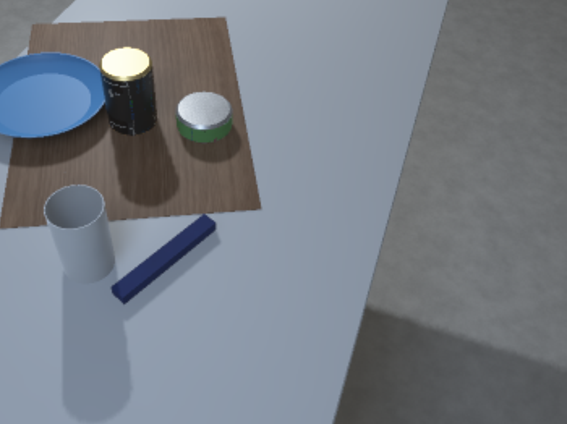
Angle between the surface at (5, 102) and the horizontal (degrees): 1 degree
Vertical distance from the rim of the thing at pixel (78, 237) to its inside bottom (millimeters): 103 millimetres
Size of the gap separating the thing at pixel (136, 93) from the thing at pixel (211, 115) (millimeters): 30 millimetres
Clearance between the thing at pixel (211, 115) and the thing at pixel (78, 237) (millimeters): 217 millimetres
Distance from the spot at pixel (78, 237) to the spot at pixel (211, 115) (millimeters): 313 millimetres
